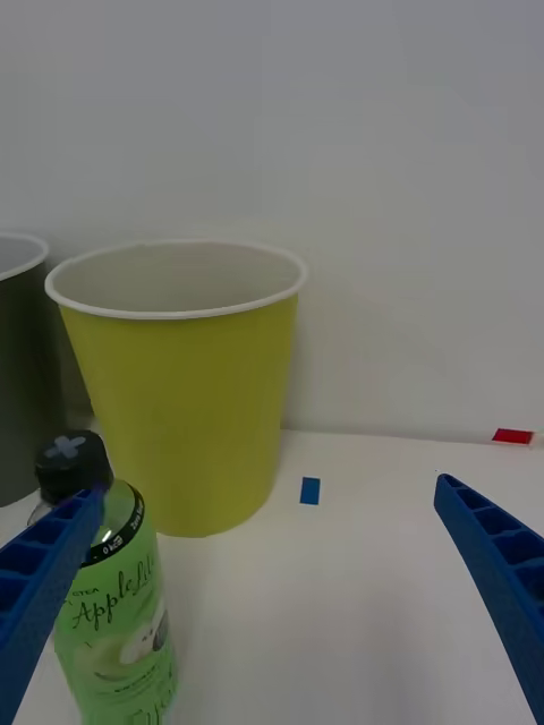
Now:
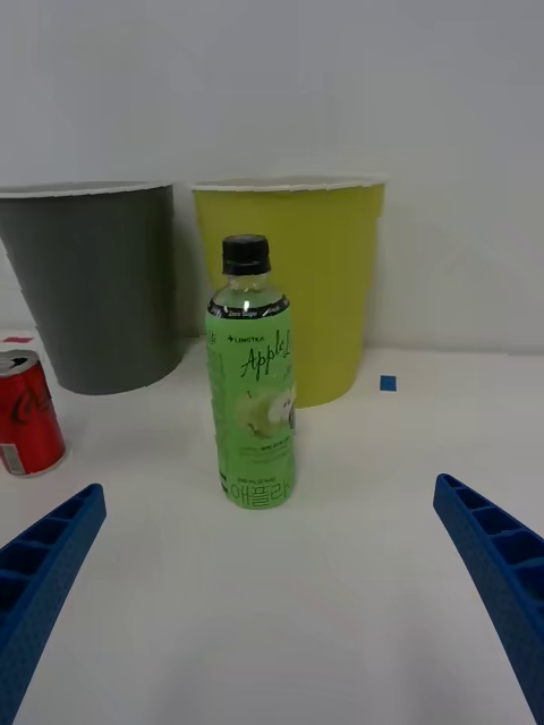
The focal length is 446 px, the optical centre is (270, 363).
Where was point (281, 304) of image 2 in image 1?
[126, 531]
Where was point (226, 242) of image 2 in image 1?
[36, 462]
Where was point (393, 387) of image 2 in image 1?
[316, 499]
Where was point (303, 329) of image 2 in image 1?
[197, 462]
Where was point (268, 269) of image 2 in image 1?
[108, 485]
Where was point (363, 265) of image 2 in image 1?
[270, 384]
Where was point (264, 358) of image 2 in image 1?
[103, 608]
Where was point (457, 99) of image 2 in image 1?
[387, 170]
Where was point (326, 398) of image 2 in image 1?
[234, 523]
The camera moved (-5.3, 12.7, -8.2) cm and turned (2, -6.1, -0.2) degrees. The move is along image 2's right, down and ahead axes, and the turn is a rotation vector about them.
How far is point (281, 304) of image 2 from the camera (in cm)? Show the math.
Same point in image 1: (126, 531)
Lens distortion: small
Corrected for the turn = (126, 531) rotated by (-2, 6.1, 0.2) degrees = (175, 544)
Shift in y = 544 − 304 = 240 px
Pixels from centre = 544 − 363 = 181 px
Depth = (focal length × move down − pixels from centre × move ahead) ÷ shift = (446 × 12.7 − 181 × (-8.2)) ÷ 240 = (5664.2 − (-1484.2)) ÷ 240 = 7148.4 ÷ 240 = 29.8 cm
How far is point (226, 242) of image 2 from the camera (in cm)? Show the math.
Same point in image 1: (36, 462)
Lens distortion: small
Corrected for the turn = (36, 462) rotated by (-2, 6.1, 0.2) degrees = (92, 473)
Shift in y = 473 − 242 = 231 px
Pixels from centre = 473 − 363 = 110 px
Depth = (focal length × move down − pixels from centre × move ahead) ÷ shift = (446 × 12.7 − 110 × (-8.2)) ÷ 231 = (5664.2 − (-902)) ÷ 231 = 6566.2 ÷ 231 = 28.4 cm
